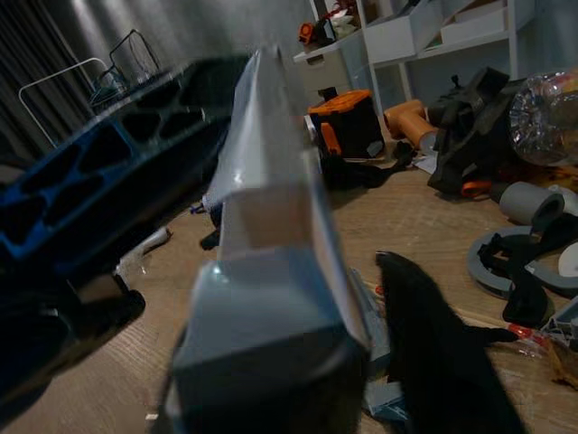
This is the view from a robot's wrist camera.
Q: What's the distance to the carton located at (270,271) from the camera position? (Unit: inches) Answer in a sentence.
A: The distance from the camera to the carton located at (270,271) is 2.5 in.
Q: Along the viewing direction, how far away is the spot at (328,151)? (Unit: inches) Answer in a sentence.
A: The spot at (328,151) sits 24.5 in from the camera.
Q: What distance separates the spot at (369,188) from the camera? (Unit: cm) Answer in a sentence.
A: Looking through the camera, the spot at (369,188) is about 50.2 cm away.
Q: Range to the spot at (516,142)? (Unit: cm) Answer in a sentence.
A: The distance between the lens and the spot at (516,142) is 29.3 cm.
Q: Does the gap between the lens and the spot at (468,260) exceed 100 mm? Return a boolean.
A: true
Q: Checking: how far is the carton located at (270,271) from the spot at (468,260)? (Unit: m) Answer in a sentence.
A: In the real scene, the carton located at (270,271) and the spot at (468,260) are separated by 0.271 m, point to point.
